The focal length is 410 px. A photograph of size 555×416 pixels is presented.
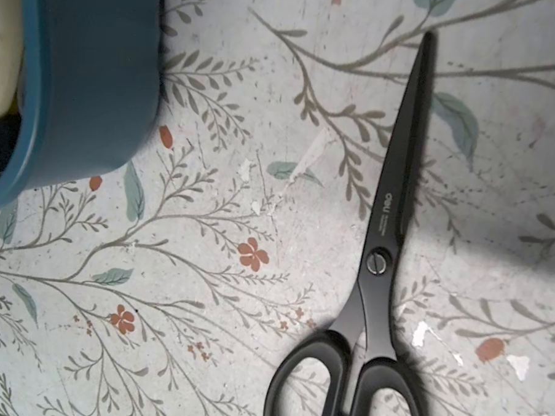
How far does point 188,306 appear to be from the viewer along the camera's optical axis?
0.669 ft

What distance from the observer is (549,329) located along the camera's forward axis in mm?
131

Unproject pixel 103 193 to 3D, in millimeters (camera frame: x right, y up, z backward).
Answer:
(-83, 5, -218)

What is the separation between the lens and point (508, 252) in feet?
0.445

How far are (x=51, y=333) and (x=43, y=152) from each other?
0.483 feet

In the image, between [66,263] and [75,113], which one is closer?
[75,113]

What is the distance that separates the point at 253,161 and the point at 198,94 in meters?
0.036

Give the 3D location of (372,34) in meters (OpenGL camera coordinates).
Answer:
(0.035, 0.057, -0.150)

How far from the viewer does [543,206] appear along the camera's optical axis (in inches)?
5.08

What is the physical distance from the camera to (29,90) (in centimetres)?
13.5

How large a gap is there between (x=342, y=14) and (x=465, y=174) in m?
0.069

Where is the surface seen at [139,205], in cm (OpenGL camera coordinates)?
(-6.4, 0.0, -20.9)

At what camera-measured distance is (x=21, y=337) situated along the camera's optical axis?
266 mm

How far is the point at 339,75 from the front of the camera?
0.157 metres

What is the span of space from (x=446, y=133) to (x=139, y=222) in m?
0.145

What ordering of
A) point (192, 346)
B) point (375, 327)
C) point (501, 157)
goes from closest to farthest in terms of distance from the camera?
point (501, 157)
point (375, 327)
point (192, 346)

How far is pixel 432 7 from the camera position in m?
0.139

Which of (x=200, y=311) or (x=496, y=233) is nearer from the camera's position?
(x=496, y=233)

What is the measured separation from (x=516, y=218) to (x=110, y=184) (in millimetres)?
182

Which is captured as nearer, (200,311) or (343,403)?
(343,403)

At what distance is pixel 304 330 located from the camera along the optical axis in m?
0.177

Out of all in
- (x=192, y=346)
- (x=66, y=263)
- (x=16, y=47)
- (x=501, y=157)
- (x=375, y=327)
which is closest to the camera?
(x=501, y=157)

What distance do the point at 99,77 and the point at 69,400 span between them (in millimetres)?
189
